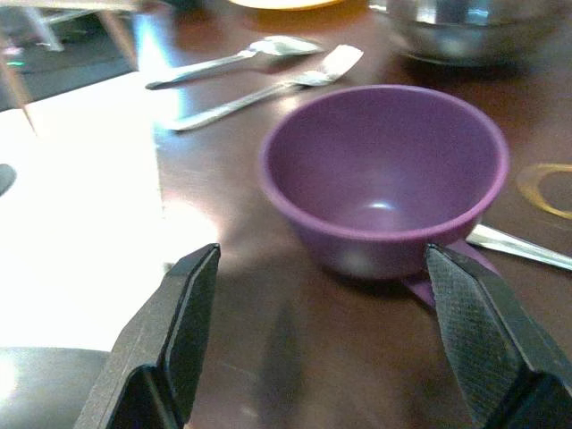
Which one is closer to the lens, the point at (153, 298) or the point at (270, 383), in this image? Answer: The point at (153, 298).
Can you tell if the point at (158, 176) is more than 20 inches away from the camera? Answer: No.
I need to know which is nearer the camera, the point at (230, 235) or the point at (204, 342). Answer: The point at (204, 342).
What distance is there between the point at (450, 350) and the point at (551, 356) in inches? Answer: 1.1 inches.
